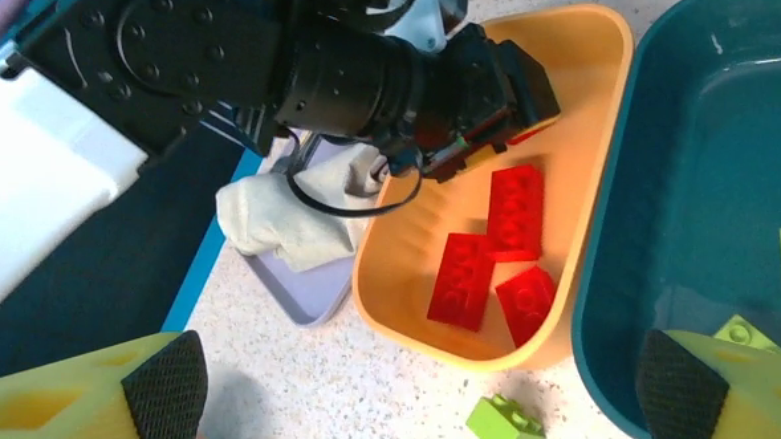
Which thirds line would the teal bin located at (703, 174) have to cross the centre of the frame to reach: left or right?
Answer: left
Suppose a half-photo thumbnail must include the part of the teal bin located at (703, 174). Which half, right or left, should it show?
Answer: right
